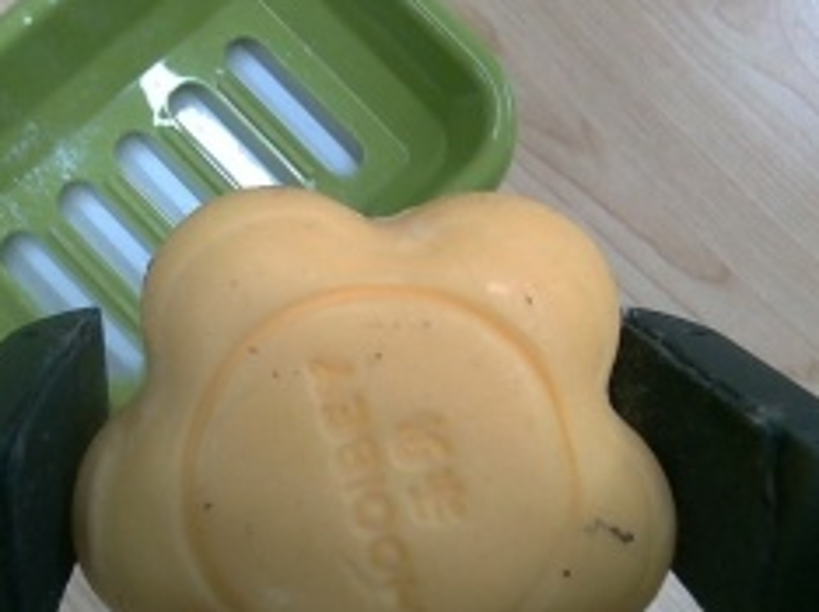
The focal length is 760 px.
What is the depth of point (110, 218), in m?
0.175
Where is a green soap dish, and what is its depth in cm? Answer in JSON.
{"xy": [229, 57], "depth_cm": 18.0}
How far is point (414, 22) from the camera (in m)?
0.162
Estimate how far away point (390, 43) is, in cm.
17.1
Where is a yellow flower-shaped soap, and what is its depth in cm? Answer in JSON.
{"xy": [372, 515], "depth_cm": 6.5}
